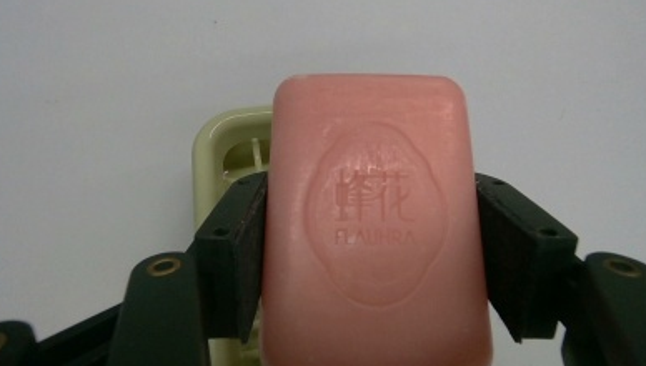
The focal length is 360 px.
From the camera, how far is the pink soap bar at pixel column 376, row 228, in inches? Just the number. 3.2
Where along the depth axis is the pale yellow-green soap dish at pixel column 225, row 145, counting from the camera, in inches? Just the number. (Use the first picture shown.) 6.0
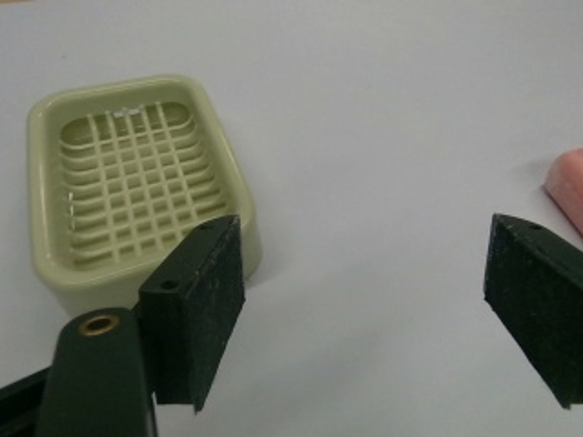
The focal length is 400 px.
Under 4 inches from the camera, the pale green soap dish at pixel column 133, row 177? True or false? false
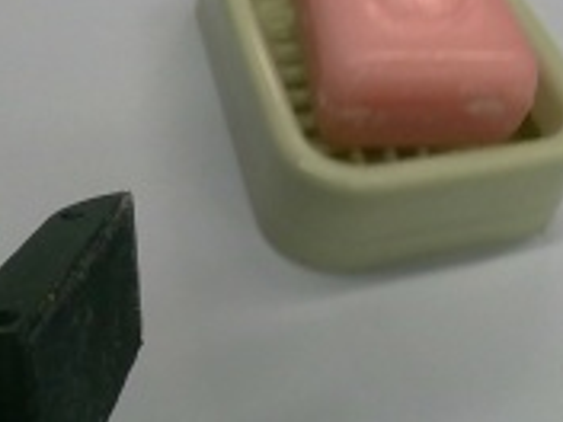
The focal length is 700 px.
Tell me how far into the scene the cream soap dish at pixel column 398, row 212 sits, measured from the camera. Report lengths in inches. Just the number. 6.3
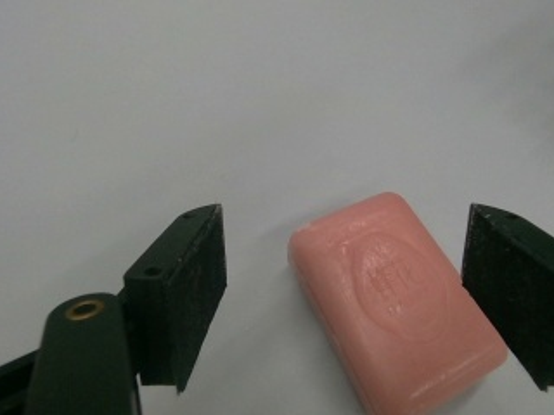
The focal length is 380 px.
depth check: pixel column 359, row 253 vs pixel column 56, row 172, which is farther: pixel column 56, row 172
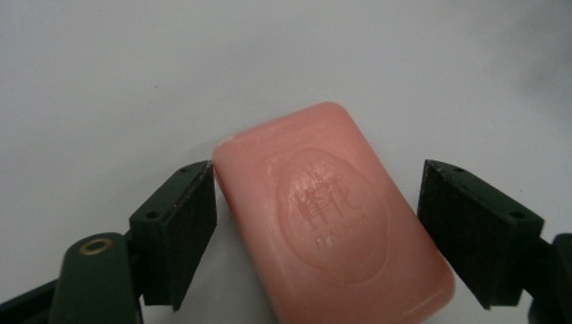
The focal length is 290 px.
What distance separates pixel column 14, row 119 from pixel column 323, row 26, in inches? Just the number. 5.9
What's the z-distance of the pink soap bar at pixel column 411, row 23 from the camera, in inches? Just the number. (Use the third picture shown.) 6.3
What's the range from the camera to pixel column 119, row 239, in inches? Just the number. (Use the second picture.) 7.0
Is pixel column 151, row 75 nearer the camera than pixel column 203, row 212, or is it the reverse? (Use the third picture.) pixel column 203, row 212
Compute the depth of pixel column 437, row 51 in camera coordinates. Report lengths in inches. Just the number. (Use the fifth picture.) 6.2
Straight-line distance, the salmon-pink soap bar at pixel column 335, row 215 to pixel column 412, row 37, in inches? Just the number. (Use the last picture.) 4.9
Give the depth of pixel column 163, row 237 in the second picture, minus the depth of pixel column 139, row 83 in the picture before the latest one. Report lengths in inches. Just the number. -1.6
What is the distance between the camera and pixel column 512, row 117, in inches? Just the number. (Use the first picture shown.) 7.8
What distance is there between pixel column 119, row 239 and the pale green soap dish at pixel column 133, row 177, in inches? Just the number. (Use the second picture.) 1.4
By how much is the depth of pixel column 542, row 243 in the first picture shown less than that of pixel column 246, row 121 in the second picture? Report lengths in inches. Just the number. 7.2
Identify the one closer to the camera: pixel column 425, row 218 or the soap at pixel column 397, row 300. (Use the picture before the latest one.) soap at pixel column 397, row 300
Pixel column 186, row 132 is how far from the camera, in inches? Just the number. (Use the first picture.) 7.2
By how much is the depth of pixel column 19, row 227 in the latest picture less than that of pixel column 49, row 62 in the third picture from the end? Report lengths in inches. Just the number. 4.2
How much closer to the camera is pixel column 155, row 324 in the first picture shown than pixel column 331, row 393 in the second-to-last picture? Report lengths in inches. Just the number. 3.3
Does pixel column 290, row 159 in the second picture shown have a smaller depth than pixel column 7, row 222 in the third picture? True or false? false
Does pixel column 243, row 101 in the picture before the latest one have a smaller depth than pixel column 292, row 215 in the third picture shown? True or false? false
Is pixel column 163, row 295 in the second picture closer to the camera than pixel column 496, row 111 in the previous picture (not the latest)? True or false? true
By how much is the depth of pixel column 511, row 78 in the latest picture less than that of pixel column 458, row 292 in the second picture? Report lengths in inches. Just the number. 1.1
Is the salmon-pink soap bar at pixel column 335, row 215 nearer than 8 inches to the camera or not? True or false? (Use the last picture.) true
